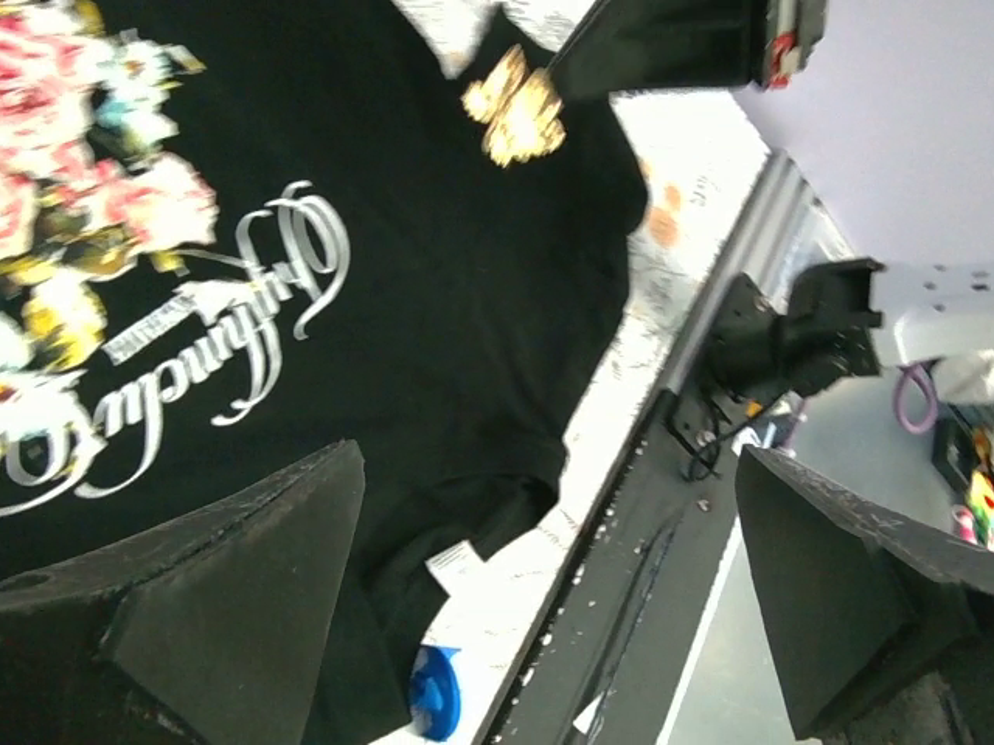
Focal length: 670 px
1. Tell me the distance from the viewpoint to the brooch. No need to be exact. If something is missing from the image, reply 'N/A'.
11 in
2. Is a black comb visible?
No
